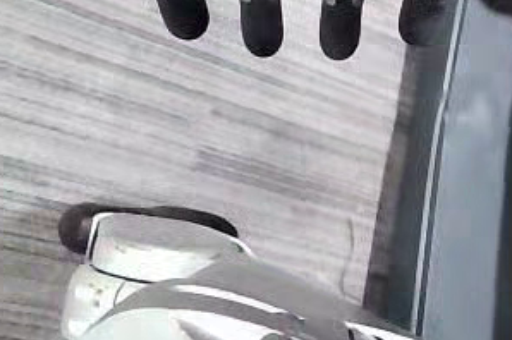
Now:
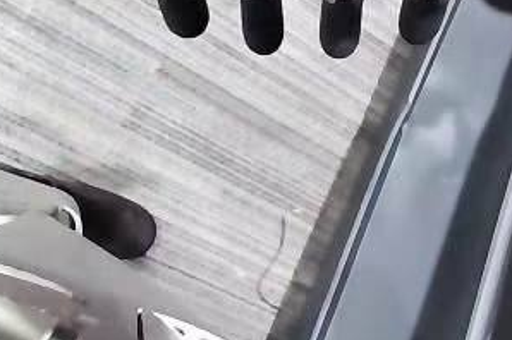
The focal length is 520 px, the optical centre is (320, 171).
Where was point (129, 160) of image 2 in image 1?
[207, 198]
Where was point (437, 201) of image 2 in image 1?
[489, 175]
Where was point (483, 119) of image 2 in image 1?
[510, 96]
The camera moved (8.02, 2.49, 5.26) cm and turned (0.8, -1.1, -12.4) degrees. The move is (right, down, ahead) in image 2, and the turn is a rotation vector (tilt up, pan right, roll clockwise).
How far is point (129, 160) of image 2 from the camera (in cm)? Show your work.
Match in image 1: (207, 198)
Lens distortion: small
With the camera's turn undone = (207, 198) rotated by (-0.8, 1.1, 12.4) degrees = (213, 181)
Shift in x = 213 − 129 = 84 px
Pixels from centre = 213 − 320 = -107 px
Depth = (focal length × move right − pixels from centre × move ahead) ÷ shift = (520 × 8.02 − (-107) × 5.26) ÷ 84 = (4170.4 − (-562.82)) ÷ 84 = 4733.22 ÷ 84 = 56.3 cm
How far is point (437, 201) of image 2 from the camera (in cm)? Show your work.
Match in image 1: (489, 175)
Lens distortion: small
With the camera's turn undone = (489, 175) rotated by (-0.8, 1.1, 12.4) degrees = (495, 220)
Shift in x = 495 − 437 = 58 px
Pixels from centre = 495 − 320 = 175 px
Depth = (focal length × move right − pixels from centre × move ahead) ÷ shift = (520 × 8.02 − 175 × 5.26) ÷ 58 = (4170.4 − 920.5) ÷ 58 = 3249.9 ÷ 58 = 56.0 cm
